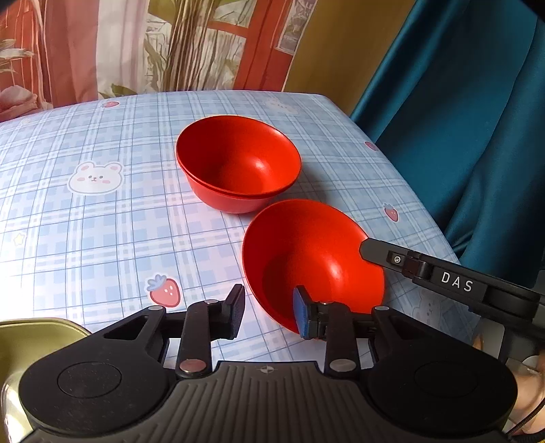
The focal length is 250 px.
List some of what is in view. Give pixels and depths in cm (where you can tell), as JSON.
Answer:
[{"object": "teal curtain", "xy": [459, 119], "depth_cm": 28.4}, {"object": "yellow-green metal container", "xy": [37, 340]}, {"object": "blue plaid tablecloth", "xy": [85, 218], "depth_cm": 19.4}]

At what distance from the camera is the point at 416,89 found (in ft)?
1.294

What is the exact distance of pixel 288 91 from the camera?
0.491m

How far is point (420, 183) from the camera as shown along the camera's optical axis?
39.0 centimetres

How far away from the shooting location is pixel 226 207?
0.217 m

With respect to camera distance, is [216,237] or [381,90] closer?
[216,237]

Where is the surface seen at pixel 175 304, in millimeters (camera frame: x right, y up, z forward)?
(-70, -58, 181)

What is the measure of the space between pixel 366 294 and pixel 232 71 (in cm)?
45.4

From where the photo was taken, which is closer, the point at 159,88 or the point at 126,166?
the point at 126,166

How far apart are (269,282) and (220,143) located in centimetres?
15.6

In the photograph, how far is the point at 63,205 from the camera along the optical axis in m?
0.191

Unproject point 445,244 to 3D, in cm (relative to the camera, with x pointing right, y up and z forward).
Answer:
(27.9, -2.6, 32.8)

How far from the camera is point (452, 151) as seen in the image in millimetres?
314

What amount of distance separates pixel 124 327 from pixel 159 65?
1.575ft

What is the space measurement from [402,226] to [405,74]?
0.421 metres

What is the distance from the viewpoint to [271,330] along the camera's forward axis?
19.1cm

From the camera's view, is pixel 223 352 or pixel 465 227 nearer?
pixel 223 352

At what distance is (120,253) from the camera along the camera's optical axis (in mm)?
189
